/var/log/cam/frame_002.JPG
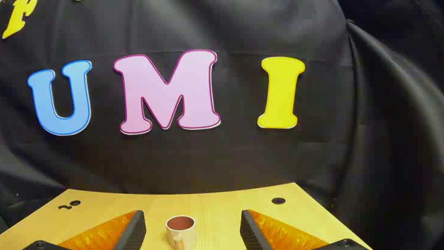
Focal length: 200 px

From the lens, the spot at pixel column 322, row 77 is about 71 cm away.
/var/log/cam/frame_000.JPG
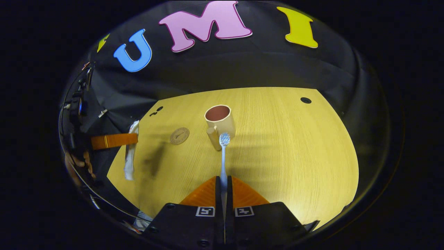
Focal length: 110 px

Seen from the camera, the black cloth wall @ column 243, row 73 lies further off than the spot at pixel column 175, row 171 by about 18 cm.
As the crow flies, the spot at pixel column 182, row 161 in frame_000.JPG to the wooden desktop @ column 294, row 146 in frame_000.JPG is 35 cm.
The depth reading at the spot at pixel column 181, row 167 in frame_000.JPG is 31 cm.
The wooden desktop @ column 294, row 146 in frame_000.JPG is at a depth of 27 cm.
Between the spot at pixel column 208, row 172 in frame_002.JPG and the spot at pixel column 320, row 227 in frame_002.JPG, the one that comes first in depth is the spot at pixel column 320, row 227 in frame_002.JPG.
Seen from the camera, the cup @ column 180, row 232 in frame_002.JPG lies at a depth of 38 cm.
